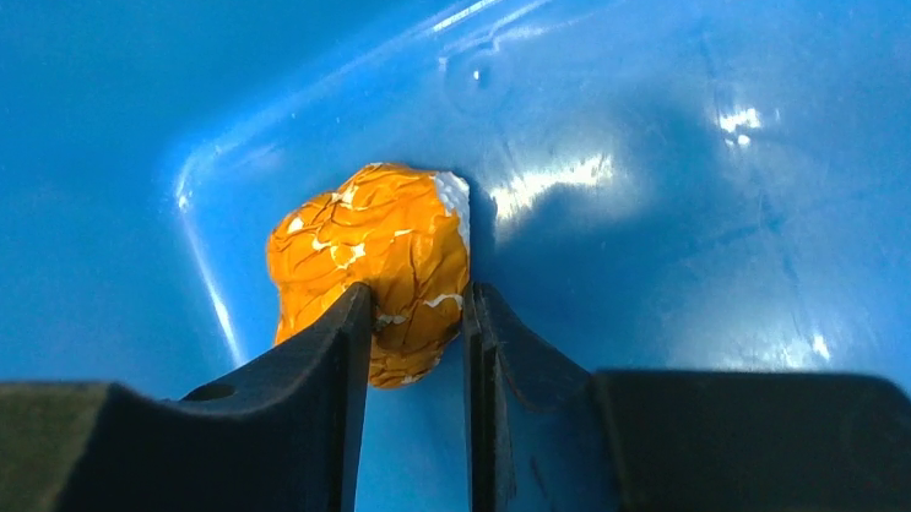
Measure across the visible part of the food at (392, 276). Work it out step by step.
Actual size ~ 5.7 cm
Opposite edges: (271, 276), (468, 276)
Apparent size = 468 - 271 = 197 px
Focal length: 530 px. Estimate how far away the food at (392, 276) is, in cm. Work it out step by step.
Depth = focal length * actual size / apparent size = 530 * 5.7 / 197 = 15.3 cm
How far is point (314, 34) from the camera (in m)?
0.15
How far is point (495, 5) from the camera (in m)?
0.14
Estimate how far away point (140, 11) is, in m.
0.12
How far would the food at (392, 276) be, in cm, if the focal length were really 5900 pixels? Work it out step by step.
Depth = focal length * actual size / apparent size = 5900 * 5.7 / 197 = 170.7 cm
